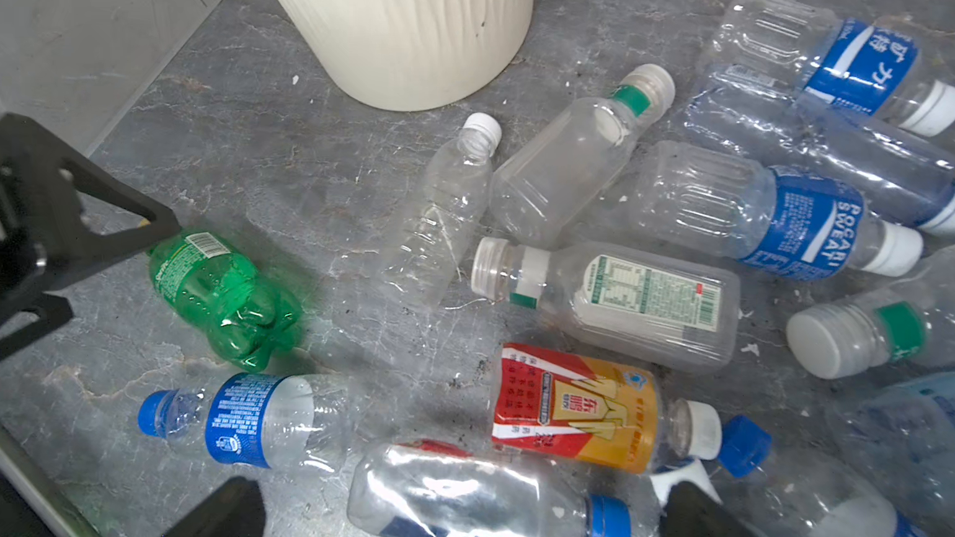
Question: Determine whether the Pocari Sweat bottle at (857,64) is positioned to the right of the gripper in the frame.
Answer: Yes.

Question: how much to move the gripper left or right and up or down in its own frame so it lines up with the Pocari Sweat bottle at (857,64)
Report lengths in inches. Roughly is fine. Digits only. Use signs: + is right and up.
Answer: [11, 3]

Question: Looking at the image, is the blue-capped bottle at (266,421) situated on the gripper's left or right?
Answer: left

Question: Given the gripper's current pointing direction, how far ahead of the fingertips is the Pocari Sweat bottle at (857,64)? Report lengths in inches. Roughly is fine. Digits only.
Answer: 9

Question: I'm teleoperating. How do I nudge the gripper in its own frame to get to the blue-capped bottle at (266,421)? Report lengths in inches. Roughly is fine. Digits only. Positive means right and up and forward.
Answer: [-5, -4, 5]

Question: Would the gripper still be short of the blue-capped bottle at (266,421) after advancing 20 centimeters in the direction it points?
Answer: No.

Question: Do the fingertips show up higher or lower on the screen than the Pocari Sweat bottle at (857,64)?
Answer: Lower.

